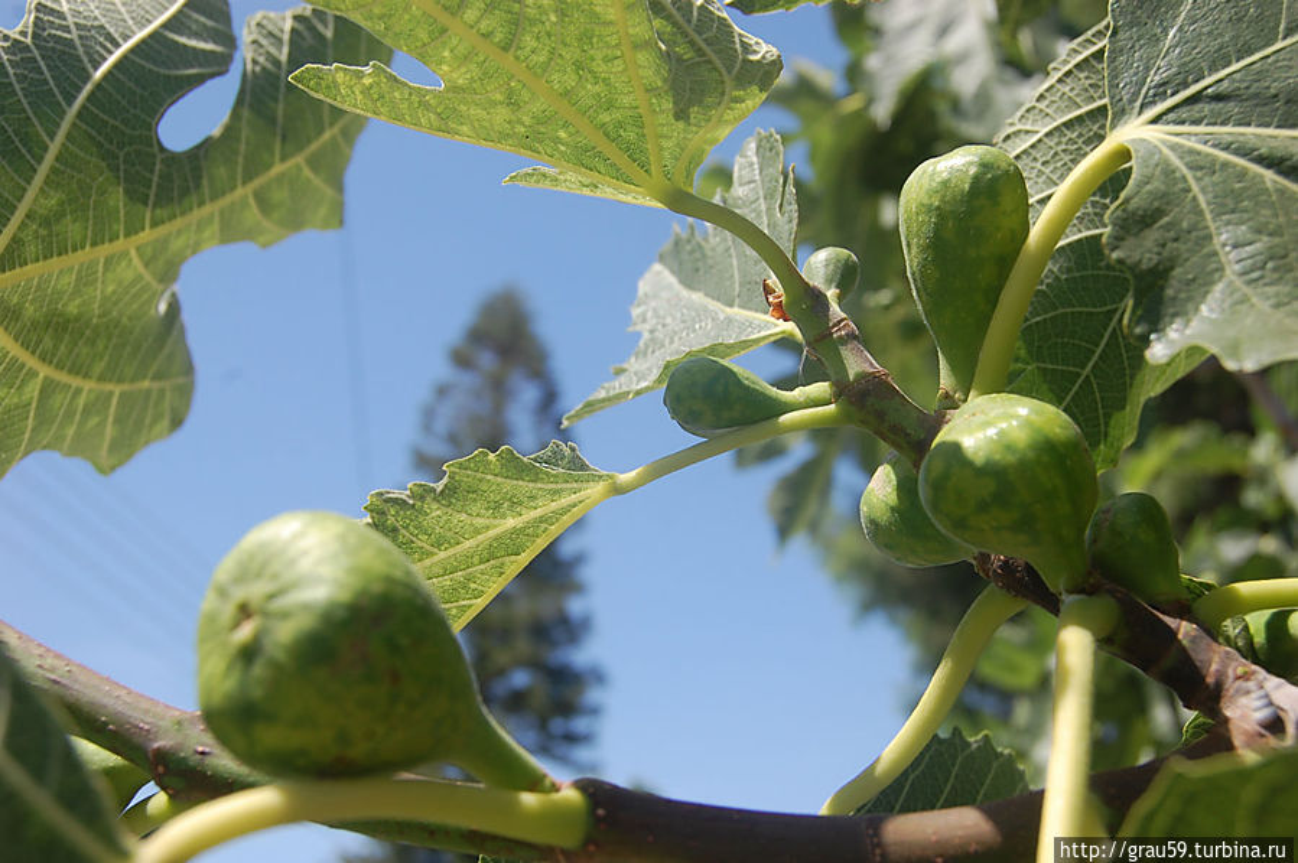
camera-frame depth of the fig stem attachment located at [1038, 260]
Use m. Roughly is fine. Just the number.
0.33
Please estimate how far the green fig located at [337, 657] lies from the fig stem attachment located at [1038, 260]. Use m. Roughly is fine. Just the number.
0.16
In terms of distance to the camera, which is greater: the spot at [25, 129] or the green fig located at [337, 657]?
spot at [25, 129]
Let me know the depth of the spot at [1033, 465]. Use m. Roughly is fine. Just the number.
0.29
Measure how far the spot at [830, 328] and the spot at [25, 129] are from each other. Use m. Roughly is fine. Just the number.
0.20
